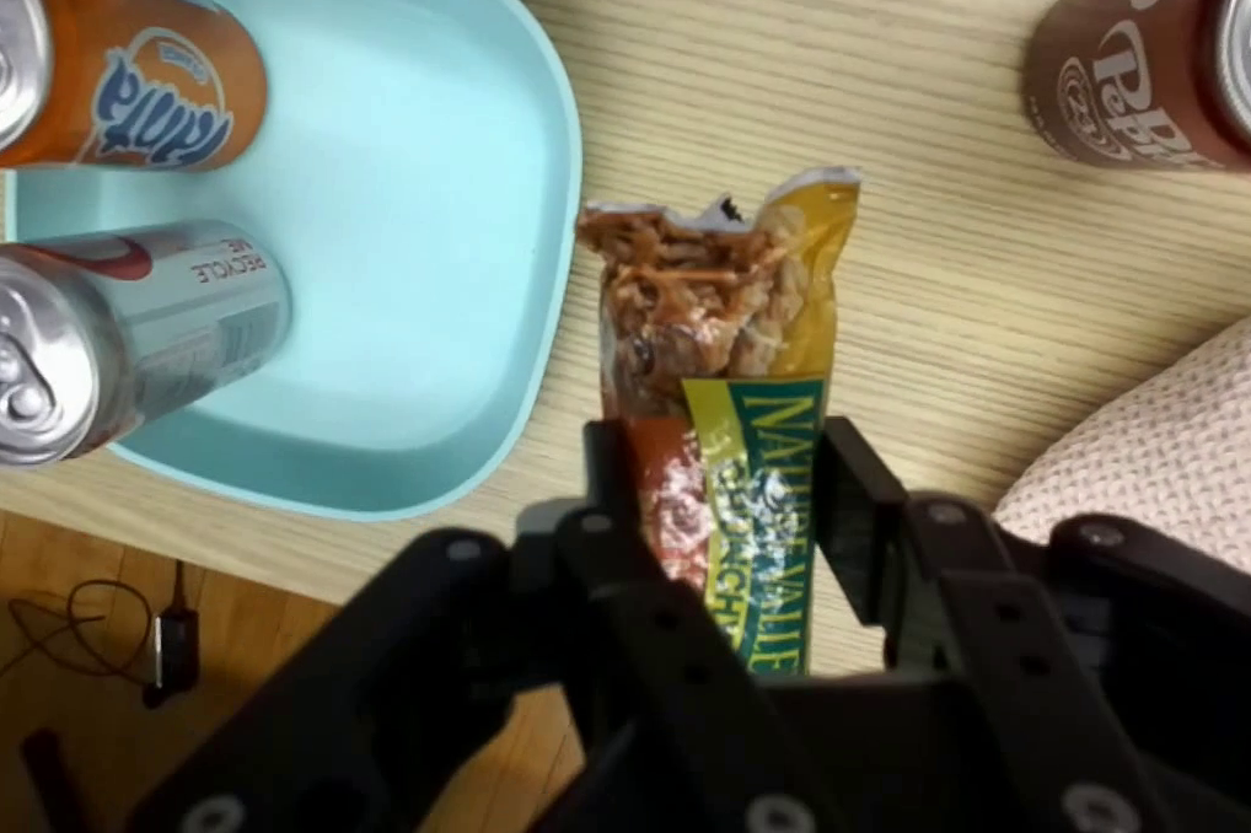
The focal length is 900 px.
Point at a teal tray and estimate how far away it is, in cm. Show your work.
Pixel: (401, 256)
Opposite edges: (5, 176), (569, 261)
Size in pixels = sqrt((569 - 5)**2 + (261 - 176)**2) = 570 px
Actual size ~ 18.8 cm
Depth = focal length * actual size / size in pixels = 900 * 18.8 / 570 = 29.7 cm
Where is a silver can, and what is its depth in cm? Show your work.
Pixel: (180, 317)
Opposite edges: (85, 234), (115, 441)
Size in pixels = sqrt((115 - 85)**2 + (441 - 234)**2) = 209 px
Actual size ~ 5.4 cm
Depth = focal length * actual size / size in pixels = 900 * 5.4 / 209 = 23.3 cm
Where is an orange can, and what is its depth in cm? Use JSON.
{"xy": [167, 96], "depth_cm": 24.3}
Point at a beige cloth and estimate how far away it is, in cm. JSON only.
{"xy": [1150, 452], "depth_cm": 26.2}
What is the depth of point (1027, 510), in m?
0.280
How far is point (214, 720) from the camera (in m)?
1.268
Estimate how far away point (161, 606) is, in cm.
122.7
